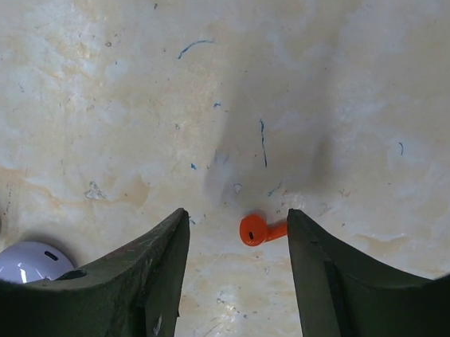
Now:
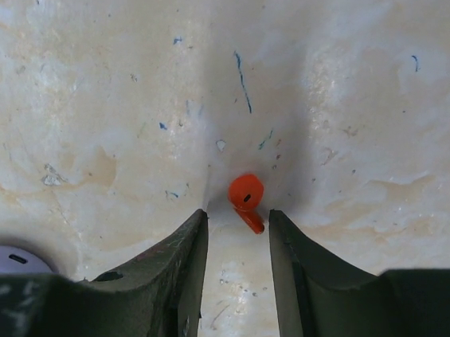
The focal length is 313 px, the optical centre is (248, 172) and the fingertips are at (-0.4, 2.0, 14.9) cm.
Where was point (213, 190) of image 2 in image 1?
[225, 223]
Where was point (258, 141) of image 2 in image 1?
[268, 189]
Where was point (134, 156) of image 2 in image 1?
[165, 186]
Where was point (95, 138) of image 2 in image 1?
[137, 167]
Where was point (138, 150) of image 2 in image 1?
[169, 181]
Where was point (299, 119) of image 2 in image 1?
[304, 178]
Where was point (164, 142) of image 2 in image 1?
[192, 179]
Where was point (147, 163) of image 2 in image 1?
[175, 193]
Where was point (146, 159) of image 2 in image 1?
[174, 190]
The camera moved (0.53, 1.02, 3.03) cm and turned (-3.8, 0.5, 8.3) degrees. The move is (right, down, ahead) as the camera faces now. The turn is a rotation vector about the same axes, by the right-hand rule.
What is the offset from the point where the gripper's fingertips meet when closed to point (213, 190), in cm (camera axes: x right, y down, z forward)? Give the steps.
Match in image 1: (225, 223)
Lens distortion: small
With the camera's turn undone = (225, 223) rotated by (3.8, -0.5, -8.3) degrees = (229, 205)
Disparity in x = 229 − 213 = 16 px
Pixels from centre = 229 − 248 = -19 px
Depth = (focal length × move right − pixels from centre × move ahead) ÷ disparity = (313 × 0.53 − (-19) × 3.03) ÷ 16 = (165.89 − (-57.57)) ÷ 16 = 223.46 ÷ 16 = 14.0 cm
Right of the camera = (x − centre x) × depth ÷ focal length = (213 − 248) × 14.0 ÷ 313 = -1.6 cm
Down from the camera = (y − centre y) × depth ÷ focal length = (190 − 172) × 14.0 ÷ 313 = 0.8 cm
From the fingertips = (right, down, depth) − fingertips = (-1.6, 0.8, 14.0) − (-0.4, 2.0, 14.9) = (-1.2, -1.2, -0.9) cm
Is that point where the fingertips would close? maybe
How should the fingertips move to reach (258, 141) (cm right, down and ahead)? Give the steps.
Match in image 1: (268, 189)
Lens distortion: small
With the camera's turn undone = (268, 189) rotated by (3.8, -0.5, -8.3) degrees = (266, 165)
Disparity in y = 165 − 141 = 24 px
Pixels from centre = 165 − 172 = -7 px
Depth = (focal length × move down − pixels from centre × move ahead) ÷ disparity = (313 × 1.02 − (-7) × 3.03) ÷ 24 = (319.26 − (-21.21)) ÷ 24 = 340.47 ÷ 24 = 14.2 cm
Right of the camera = (x − centre x) × depth ÷ focal length = (258 − 248) × 14.2 ÷ 313 = 0.5 cm
Down from the camera = (y − centre y) × depth ÷ focal length = (141 − 172) × 14.2 ÷ 313 = -1.4 cm
From the fingertips = (right, down, depth) − fingertips = (0.5, -1.4, 14.2) − (-0.4, 2.0, 14.9) = (0.9, -3.4, -0.7) cm
Is that point where the fingertips would close? no
